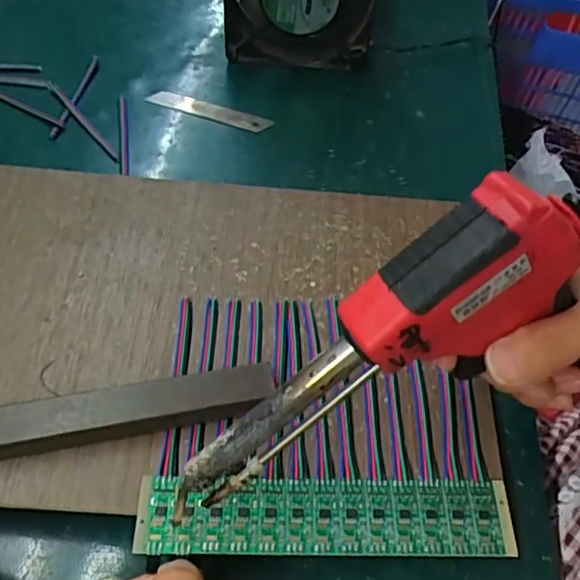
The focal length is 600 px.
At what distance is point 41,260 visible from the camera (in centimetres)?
33.4

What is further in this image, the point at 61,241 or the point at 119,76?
the point at 119,76

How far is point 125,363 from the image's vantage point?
11.92 inches

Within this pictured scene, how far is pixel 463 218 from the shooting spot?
21.1cm

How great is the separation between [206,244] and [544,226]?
199mm

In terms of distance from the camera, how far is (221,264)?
0.341m

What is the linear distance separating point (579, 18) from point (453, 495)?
1.344 metres

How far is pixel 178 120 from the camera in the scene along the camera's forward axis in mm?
462

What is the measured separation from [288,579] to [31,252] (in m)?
0.221

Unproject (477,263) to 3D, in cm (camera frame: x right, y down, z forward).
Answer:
(6.4, -0.9, 20.3)

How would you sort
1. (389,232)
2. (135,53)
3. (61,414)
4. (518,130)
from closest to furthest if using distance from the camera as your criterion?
1. (61,414)
2. (389,232)
3. (135,53)
4. (518,130)

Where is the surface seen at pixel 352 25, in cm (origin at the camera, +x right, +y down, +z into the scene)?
(5.2, -21.9, 49.5)

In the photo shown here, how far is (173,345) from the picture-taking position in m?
0.311

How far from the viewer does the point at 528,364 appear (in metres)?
0.231

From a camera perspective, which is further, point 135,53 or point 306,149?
point 135,53

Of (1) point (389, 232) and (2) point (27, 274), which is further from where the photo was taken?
(1) point (389, 232)

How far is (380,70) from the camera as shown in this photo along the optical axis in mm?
516

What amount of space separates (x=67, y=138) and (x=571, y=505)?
0.424 m

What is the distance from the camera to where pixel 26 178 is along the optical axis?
0.368 meters

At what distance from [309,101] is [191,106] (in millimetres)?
95

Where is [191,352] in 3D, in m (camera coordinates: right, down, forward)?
(-0.051, 0.032, 0.309)

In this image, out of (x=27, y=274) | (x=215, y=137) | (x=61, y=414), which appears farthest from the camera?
(x=215, y=137)

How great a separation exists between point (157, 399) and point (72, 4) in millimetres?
435
